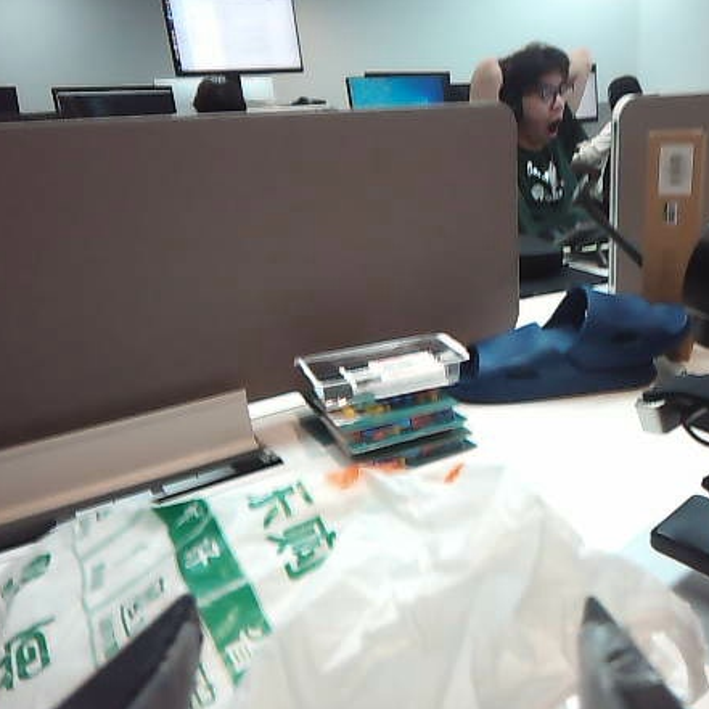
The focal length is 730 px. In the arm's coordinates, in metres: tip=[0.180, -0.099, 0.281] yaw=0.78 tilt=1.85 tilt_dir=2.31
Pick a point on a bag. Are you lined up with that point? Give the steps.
Bag: at (410, 587)
Spot straight below the gripper: below the picture
Offset right in the picture ≈ -0.020 m
Offset up in the picture ≈ 0.169 m
Picture right, in the arm's axes = (cos(yaw), sin(yaw)) = (cos(0.78), sin(0.78)) = (0.711, 0.703)
Picture up, in the arm's axes = (-sin(yaw), cos(yaw)) = (-0.703, 0.711)
Move = offset right × picture right + offset up × picture up = -0.020 × (0.711, 0.703) + 0.169 × (-0.703, 0.711) = (-0.133, 0.106) m
New position = tip + move = (0.180, -0.099) + (-0.133, 0.106) = (0.047, 0.007) m
Distance to move = √((-0.133)² + 0.106²) = 0.170 m
Lined up (within 0.02 m)? 0.170 ≥ 0.02, so no
